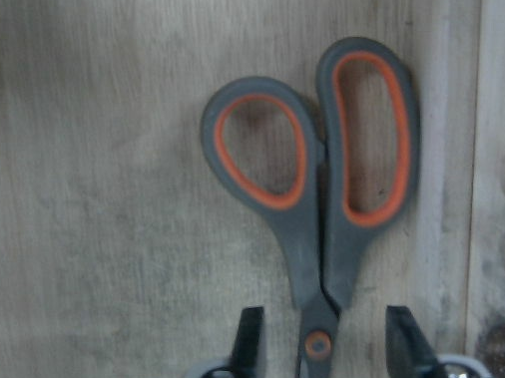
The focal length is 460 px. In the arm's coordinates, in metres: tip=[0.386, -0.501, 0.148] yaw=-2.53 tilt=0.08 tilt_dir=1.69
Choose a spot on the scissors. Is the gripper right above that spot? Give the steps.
Scissors: at (322, 265)
Going straight down, the gripper lands at: (323, 300)
Offset right in the picture ~ 0.000 m
Offset up in the picture ~ 0.014 m
Picture right, in the arm's axes = (cos(yaw), sin(yaw)) = (cos(-2.53), sin(-2.53)) = (-0.819, -0.574)
Picture up, in the arm's axes = (-sin(yaw), cos(yaw)) = (0.574, -0.819)
Move = offset right * picture right + offset up * picture up = 0.000 * (-0.819, -0.574) + 0.014 * (0.574, -0.819) = (0.008, -0.011) m
Target = tip + move = (0.386, -0.501) + (0.008, -0.011) = (0.394, -0.512) m
Distance to move = sqrt(0.008**2 + (-0.011)**2) = 0.014 m
Lined up (within 0.02 m)? 0.014 < 0.02, so yes
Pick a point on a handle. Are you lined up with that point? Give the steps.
Handle: at (351, 228)
Going straight down, the gripper lands at: (323, 300)
Offset right in the picture ~ 0.011 m
Offset up in the picture ~ 0.029 m
Picture right, in the arm's axes = (cos(yaw), sin(yaw)) = (cos(-2.53), sin(-2.53)) = (-0.819, -0.574)
Picture up, in the arm's axes = (-sin(yaw), cos(yaw)) = (0.574, -0.819)
Move = offset right * picture right + offset up * picture up = 0.011 * (-0.819, -0.574) + 0.029 * (0.574, -0.819) = (0.008, -0.030) m
Target = tip + move = (0.386, -0.501) + (0.008, -0.030) = (0.394, -0.531) m
Distance to move = sqrt(0.008**2 + (-0.030)**2) = 0.031 m
Lined up (within 0.02 m)? 0.031 >= 0.02, so no
